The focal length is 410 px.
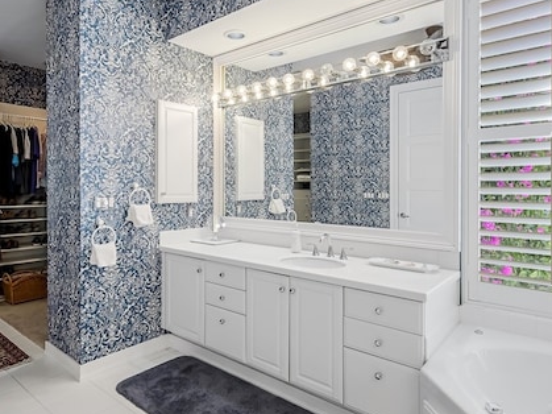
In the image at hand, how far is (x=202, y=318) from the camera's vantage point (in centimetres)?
287

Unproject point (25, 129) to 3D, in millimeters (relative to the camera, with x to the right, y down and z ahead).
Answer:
(-3034, -933, 4639)

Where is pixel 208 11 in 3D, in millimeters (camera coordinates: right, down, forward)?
(-477, -1380, 2761)

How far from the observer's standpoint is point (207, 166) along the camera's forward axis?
3474 mm

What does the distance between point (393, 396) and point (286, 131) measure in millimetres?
1878

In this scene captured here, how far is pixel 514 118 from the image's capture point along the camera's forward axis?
219cm

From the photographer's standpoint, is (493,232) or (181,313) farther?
(181,313)

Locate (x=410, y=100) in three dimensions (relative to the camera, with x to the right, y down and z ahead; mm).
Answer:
(799, -642, 2488)

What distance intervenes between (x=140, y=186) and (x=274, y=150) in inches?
41.8

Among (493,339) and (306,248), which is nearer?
(493,339)

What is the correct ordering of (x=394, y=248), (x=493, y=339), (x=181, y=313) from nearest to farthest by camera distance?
(x=493, y=339)
(x=394, y=248)
(x=181, y=313)

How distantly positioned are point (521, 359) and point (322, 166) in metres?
1.53

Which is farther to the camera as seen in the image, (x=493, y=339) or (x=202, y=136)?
(x=202, y=136)

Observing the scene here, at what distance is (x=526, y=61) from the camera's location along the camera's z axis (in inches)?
84.0

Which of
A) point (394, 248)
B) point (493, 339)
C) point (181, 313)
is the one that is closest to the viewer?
point (493, 339)

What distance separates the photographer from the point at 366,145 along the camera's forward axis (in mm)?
2656

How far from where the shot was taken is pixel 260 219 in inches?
129

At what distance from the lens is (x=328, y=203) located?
2.85 m

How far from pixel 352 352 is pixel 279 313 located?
474 mm

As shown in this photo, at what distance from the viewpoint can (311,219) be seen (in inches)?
116

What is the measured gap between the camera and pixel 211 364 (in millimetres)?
2919

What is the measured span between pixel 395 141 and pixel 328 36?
0.88 metres

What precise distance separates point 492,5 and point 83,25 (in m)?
2.46
